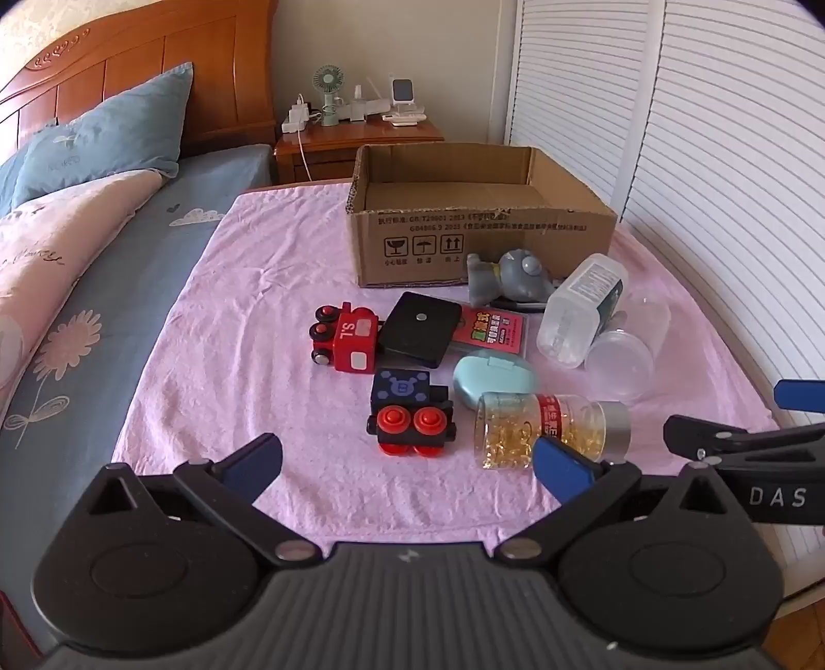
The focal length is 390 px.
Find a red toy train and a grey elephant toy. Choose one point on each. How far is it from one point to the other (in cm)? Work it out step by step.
Red toy train: pixel (345, 333), depth ≈ 26.8 cm
Grey elephant toy: pixel (516, 278), depth ≈ 29.1 cm
Gap in the image plane ≈ 13.7 cm
Depth gap = 29.1 - 26.8 = 2.3 cm
Total distance = sqrt(gap in the image plane^2 + depth gap^2) = sqrt(13.7^2 + 2.3^2) = 13.9 cm
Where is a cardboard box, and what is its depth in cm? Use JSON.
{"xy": [396, 224], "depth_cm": 30.4}
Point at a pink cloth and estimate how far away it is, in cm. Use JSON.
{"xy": [230, 373], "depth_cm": 27.8}
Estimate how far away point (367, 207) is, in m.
0.45
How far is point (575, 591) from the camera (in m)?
0.05
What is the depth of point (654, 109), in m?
0.51
